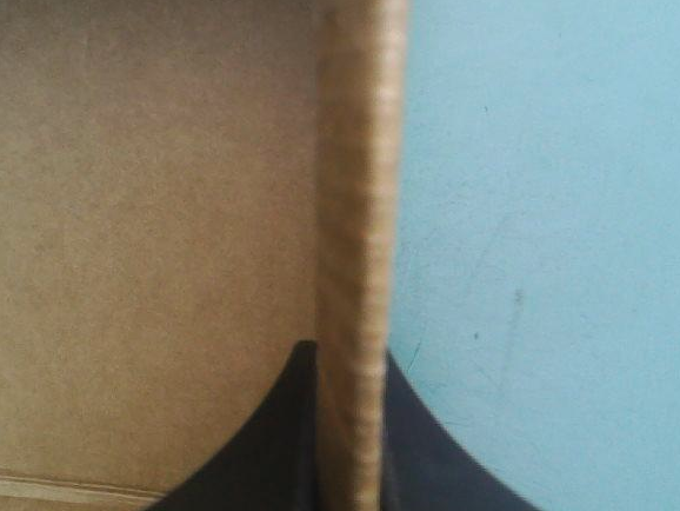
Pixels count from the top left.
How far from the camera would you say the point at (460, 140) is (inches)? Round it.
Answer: I'd estimate 17 inches.
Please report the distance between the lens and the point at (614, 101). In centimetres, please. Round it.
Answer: Roughly 42 centimetres from the viewpoint.
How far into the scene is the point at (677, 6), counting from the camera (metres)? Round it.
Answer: Roughly 0.45 metres from the viewpoint.
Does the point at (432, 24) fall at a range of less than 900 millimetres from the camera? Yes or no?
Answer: Yes
